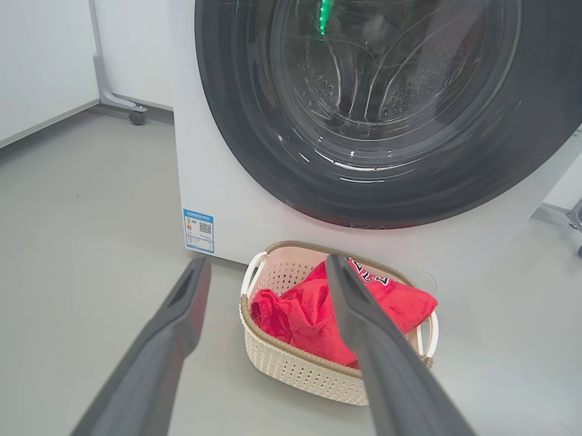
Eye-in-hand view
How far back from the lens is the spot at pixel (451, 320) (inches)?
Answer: 25
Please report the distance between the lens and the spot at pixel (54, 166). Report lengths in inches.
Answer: 29
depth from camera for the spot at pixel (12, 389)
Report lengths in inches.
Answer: 13
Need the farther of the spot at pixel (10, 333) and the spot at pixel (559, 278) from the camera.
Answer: spot at pixel (559, 278)
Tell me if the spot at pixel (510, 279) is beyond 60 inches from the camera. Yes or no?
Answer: no
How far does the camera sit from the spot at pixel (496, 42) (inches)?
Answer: 15
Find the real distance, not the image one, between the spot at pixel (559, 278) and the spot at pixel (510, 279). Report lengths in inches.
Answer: 7
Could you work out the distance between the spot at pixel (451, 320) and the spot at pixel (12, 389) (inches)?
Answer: 31
